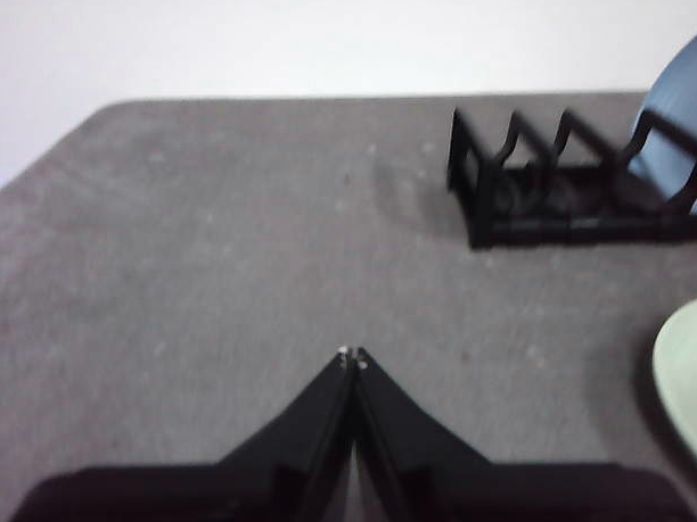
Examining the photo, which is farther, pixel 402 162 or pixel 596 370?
pixel 402 162

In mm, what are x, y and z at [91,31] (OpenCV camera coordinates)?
(-348, -312, 707)

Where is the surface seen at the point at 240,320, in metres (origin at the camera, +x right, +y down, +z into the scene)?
(-0.071, 0.039, 0.343)

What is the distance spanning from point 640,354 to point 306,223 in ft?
0.88

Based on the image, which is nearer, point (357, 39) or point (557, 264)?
point (557, 264)

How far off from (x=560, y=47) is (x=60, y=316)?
699 mm

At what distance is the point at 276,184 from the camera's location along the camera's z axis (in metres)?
0.51

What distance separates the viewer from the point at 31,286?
0.38 metres

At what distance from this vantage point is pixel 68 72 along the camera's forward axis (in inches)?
28.91

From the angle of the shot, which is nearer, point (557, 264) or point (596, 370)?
point (596, 370)

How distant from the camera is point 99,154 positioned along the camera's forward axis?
583 millimetres

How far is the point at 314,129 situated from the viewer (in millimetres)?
640

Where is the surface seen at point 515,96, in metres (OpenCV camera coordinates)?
(0.238, -0.236, 0.740)

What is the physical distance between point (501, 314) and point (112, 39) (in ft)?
2.15

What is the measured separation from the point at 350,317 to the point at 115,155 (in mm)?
382

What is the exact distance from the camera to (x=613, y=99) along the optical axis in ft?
2.34

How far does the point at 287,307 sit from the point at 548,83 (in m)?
0.59

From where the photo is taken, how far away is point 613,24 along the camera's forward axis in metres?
0.70

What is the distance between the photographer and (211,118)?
68.1 cm

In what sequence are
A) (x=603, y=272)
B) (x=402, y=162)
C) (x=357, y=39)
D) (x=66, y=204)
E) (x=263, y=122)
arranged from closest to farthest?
1. (x=603, y=272)
2. (x=66, y=204)
3. (x=402, y=162)
4. (x=263, y=122)
5. (x=357, y=39)

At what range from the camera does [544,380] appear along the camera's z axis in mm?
297

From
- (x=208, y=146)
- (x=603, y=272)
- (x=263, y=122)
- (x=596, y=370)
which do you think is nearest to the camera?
(x=596, y=370)

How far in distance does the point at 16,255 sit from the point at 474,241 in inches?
14.21
